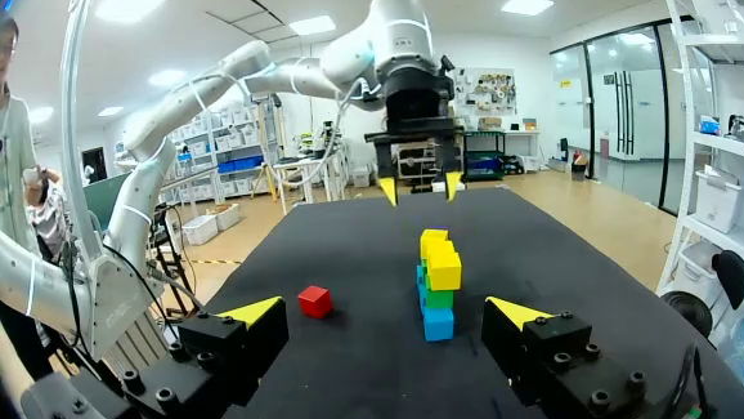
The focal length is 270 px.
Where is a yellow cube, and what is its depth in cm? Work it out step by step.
Position in the image: (444, 267)
Edges: (427, 271), (461, 271)
Size in pixels = 461 - 427 = 34 px
Physical size ≈ 3.4 cm
Depth = focal length × physical size / size in pixels = 270 × 3.4 / 34 = 27.0 cm
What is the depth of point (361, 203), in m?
0.81
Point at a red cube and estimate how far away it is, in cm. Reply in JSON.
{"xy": [316, 299], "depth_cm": 31.8}
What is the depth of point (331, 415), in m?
0.18
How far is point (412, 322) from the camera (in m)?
0.31
